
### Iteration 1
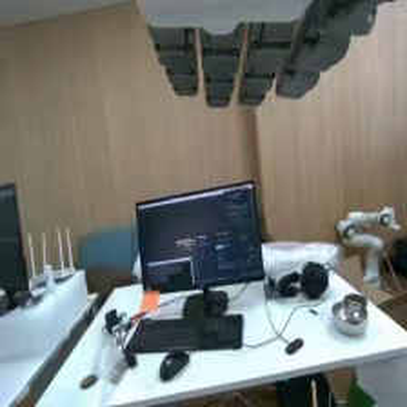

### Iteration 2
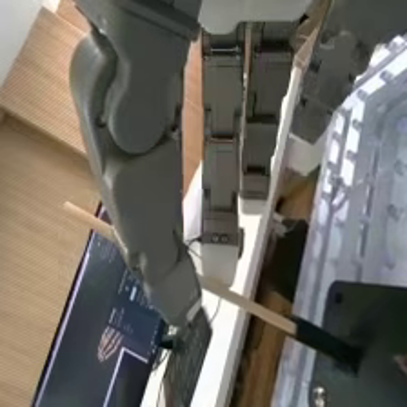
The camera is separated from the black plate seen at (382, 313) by 0.5 feet.
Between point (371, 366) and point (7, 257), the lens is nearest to point (371, 366).
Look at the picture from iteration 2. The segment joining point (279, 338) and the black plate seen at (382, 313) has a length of 5.3 feet.
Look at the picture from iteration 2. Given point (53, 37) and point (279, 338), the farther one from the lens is point (53, 37).
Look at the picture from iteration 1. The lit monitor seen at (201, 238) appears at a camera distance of 3.6 feet.
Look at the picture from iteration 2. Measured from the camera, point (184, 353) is 2.4 feet away.
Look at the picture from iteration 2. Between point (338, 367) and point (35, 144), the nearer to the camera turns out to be point (338, 367).
